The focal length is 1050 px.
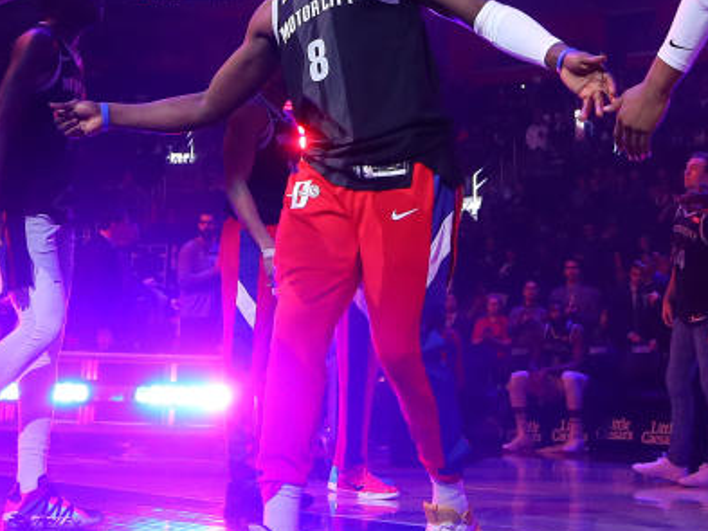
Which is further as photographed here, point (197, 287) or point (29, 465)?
point (197, 287)

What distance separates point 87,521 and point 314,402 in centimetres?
169

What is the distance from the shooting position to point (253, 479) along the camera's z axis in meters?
4.38

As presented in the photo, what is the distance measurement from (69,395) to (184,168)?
18.1 metres

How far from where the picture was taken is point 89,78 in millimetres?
26619

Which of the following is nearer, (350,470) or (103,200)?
(350,470)

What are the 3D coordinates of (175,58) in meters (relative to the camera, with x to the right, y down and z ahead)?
(-4.80, -5.57, 27.72)

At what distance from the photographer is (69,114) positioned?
10.6 ft

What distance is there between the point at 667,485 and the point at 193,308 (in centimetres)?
815

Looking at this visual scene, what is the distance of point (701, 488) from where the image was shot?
6.64m

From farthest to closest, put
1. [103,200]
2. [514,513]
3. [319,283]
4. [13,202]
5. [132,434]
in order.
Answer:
[103,200] → [132,434] → [514,513] → [13,202] → [319,283]

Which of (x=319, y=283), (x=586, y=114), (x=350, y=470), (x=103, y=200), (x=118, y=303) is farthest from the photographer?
(x=103, y=200)

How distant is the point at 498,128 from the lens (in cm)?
2378

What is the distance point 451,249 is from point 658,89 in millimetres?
1187

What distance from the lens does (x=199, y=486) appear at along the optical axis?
6376 millimetres

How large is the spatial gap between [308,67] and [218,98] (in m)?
0.34

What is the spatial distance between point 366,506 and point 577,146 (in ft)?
56.0

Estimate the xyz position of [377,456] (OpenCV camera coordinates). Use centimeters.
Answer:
(19, 160, 899)

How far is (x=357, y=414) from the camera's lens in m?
6.28

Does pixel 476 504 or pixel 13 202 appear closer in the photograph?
pixel 13 202

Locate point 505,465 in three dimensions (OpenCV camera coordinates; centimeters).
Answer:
(126, 167, 903)

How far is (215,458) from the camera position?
29.0ft

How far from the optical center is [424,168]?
2978 millimetres
